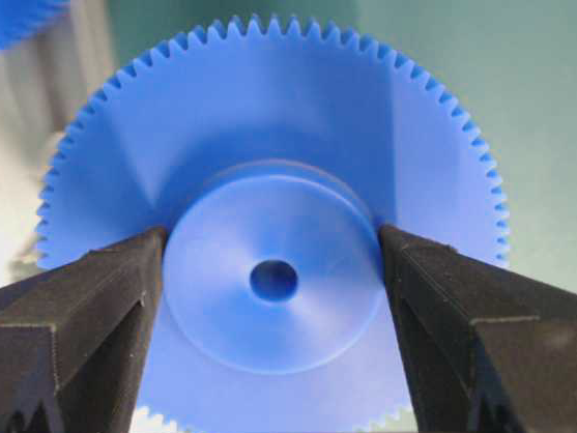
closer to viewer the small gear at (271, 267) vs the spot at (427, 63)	the small gear at (271, 267)
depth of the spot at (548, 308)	100 millimeters
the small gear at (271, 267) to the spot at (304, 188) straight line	24 millimeters
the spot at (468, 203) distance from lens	163 millimeters
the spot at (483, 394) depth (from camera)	93 millimeters
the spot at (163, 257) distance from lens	160 millimeters
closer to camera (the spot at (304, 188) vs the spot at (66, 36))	the spot at (304, 188)
